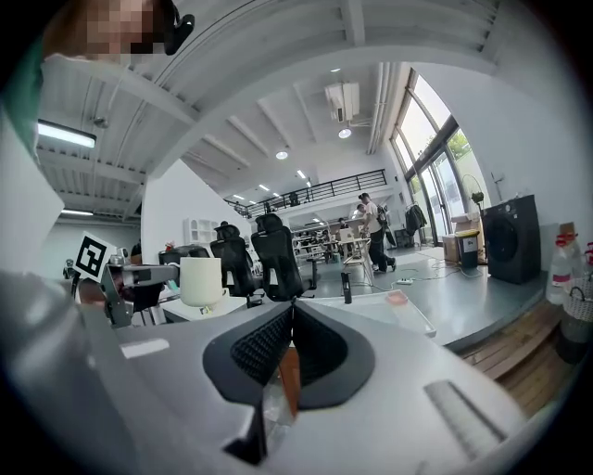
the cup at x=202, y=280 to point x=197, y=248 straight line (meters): 2.10
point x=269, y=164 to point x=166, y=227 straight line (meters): 6.20
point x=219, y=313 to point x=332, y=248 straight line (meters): 4.82
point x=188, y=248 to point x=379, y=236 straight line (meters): 3.26
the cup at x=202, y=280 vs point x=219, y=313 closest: cup at x=202, y=280
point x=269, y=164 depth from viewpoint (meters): 7.30
